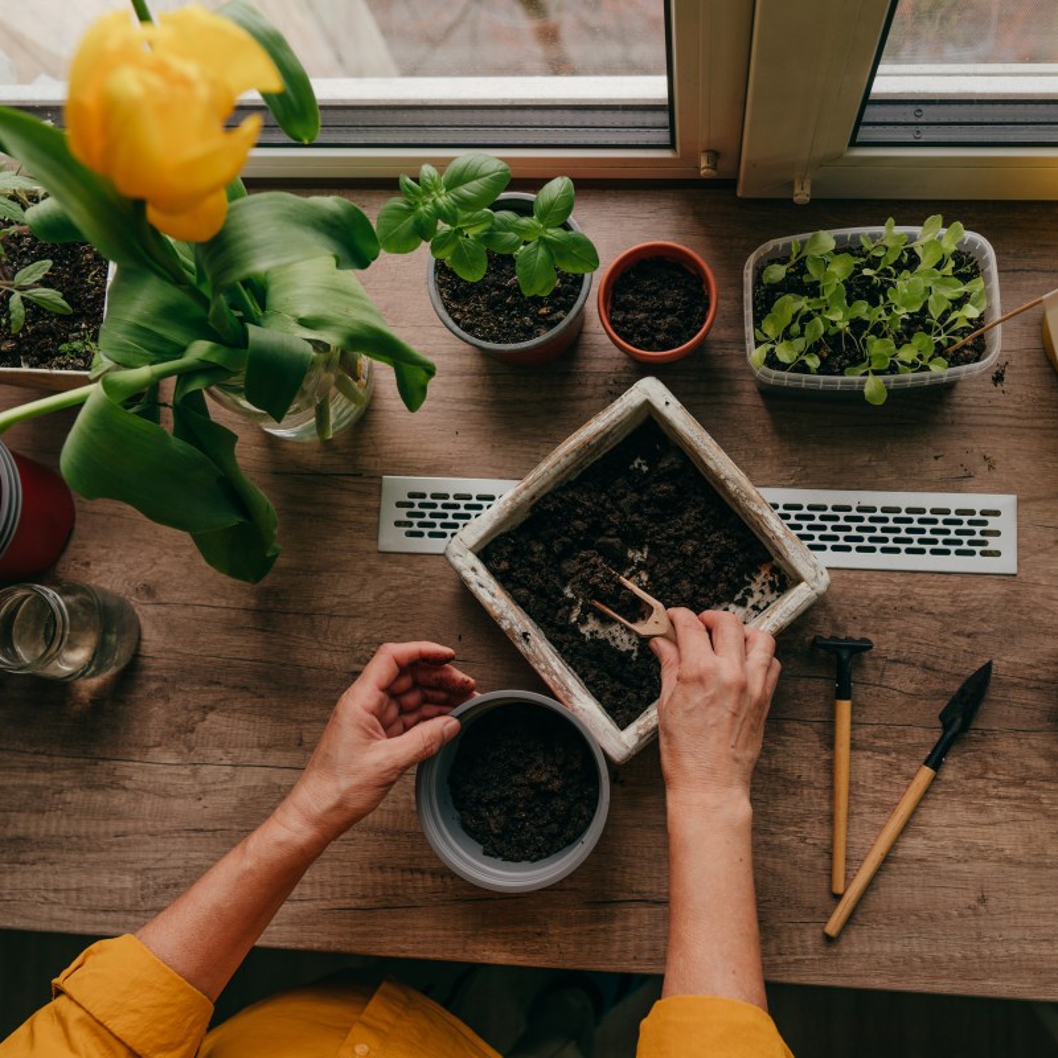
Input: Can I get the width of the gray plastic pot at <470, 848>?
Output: 12.0 centimetres
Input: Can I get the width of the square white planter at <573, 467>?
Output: 17.7 centimetres
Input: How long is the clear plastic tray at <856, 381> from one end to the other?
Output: 16.6 centimetres
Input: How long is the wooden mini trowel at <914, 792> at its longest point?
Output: 20.5 centimetres
